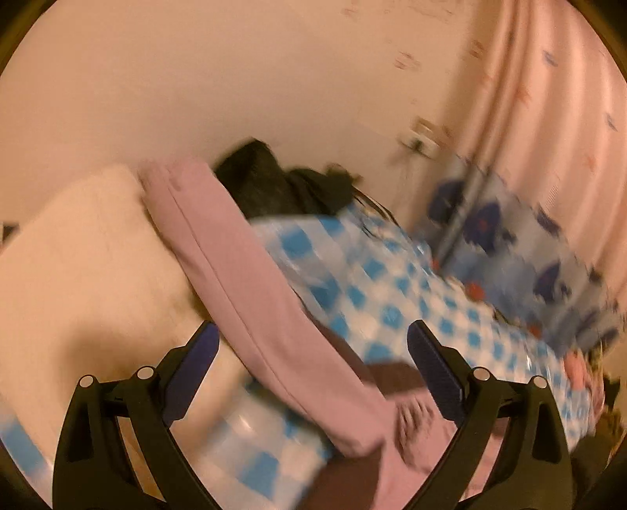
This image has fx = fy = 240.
**Question:** What's the length of the vector from the surface at (157,79) to the surface at (237,74)? Roughly is fine. Reply in plain English.
**Answer:** Looks like 17 cm.

**Question:** Locate any garment with one point.
**Answer:** (251,298)

**Question:** camera to the checked sheet at pixel (391,298) distance pls
Roughly is fine. Reply in plain English.
**Answer:** Looks like 58 cm.

**Question:** Check whether the distance from the camera to the surface at (144,386) exceeds 9.8 cm. (Y/N)
**Answer:** N

